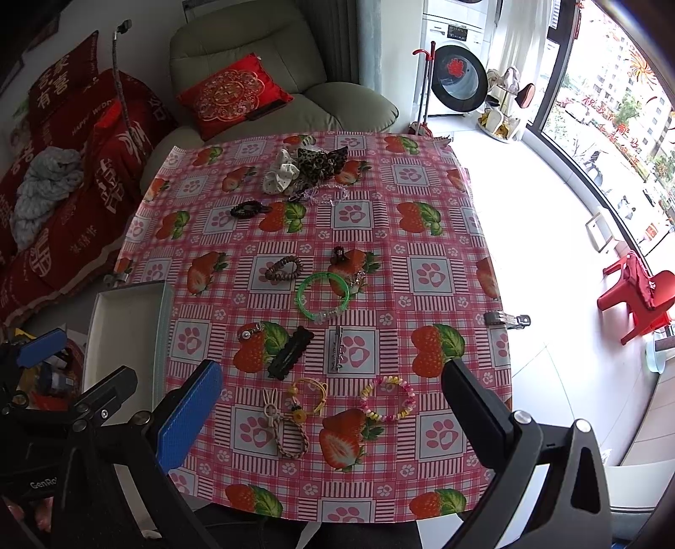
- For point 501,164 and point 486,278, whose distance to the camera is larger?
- point 501,164
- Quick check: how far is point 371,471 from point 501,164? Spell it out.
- one hundred ninety-six centimetres
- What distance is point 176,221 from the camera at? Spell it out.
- forty-nine centimetres
